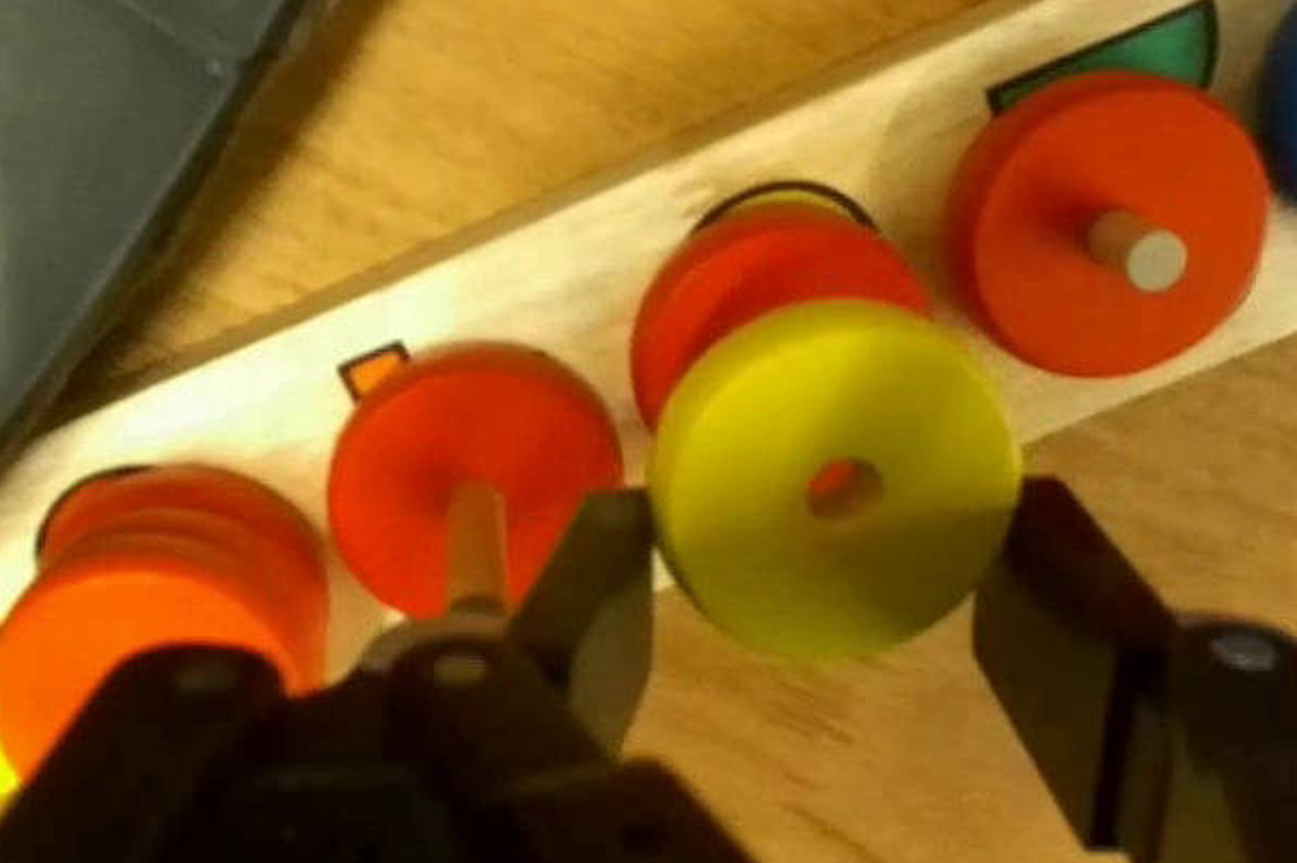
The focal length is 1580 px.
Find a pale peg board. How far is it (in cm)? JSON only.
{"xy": [534, 281], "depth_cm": 19.7}
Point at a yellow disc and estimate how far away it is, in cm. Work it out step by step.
Position in the image: (831, 482)
Endpoints: (662, 543), (1001, 415)
Size in the image = √((1001 − 662)² + (543 − 415)²) = 362 px
True size ≈ 3.5 cm
Distance from the camera = focal length × true size / size in the image = 1580 × 3.5 / 362 = 15.3 cm
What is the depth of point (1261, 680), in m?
0.123
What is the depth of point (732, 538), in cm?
15.4
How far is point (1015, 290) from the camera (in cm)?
18.1
